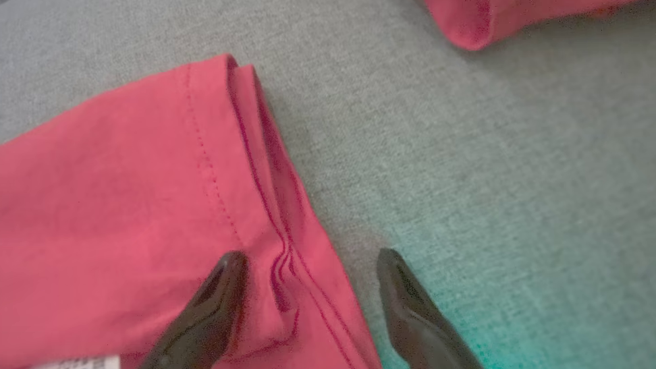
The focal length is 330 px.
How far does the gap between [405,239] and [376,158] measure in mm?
28

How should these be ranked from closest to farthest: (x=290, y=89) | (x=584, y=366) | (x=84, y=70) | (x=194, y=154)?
(x=584, y=366) < (x=194, y=154) < (x=290, y=89) < (x=84, y=70)

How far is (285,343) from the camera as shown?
0.088 metres

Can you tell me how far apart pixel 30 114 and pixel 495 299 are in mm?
198

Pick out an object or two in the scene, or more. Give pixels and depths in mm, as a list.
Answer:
- hem [270,220]: 99 mm

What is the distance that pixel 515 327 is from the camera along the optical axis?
87 mm

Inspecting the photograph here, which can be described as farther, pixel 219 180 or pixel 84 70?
pixel 84 70

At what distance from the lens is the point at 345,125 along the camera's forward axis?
4.69 inches

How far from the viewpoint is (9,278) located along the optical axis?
3.89 inches

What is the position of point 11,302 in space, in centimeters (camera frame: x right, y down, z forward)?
(-10.4, 3.8, 9.5)

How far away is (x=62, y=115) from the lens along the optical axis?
11.5cm

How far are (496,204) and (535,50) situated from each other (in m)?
0.061

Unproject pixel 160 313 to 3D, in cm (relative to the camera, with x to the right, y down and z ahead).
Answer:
(-5.0, 3.8, 9.1)

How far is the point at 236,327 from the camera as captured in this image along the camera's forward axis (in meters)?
0.088

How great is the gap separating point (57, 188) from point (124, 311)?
52mm

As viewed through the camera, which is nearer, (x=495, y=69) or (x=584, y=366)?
(x=584, y=366)

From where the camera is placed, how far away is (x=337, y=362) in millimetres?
83

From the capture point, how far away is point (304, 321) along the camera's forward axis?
0.089m
